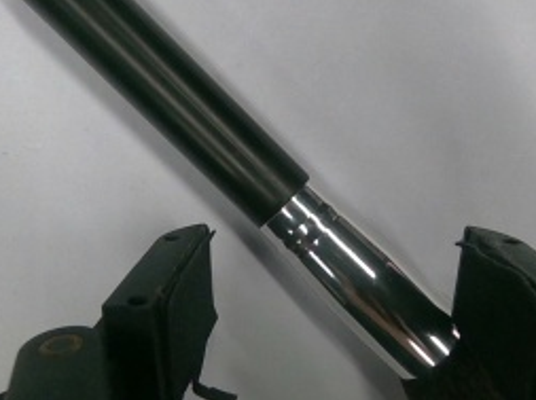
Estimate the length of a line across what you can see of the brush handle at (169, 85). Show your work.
Real size ≈ 1.5 cm
Endpoints: (143, 112), (194, 61)
Size in the image = √((194 - 143)² + (112 - 61)²) = 72 px
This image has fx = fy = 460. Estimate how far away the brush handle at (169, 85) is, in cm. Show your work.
Distance from the camera = focal length × real size / size in the image = 460 × 1.5 / 72 = 9.6 cm
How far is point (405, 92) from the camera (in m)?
0.12
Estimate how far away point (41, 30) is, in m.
0.10
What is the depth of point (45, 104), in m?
0.11
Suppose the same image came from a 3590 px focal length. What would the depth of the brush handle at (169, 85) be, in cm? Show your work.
Distance from the camera = focal length × real size / size in the image = 3590 × 1.5 / 72 = 74.8 cm
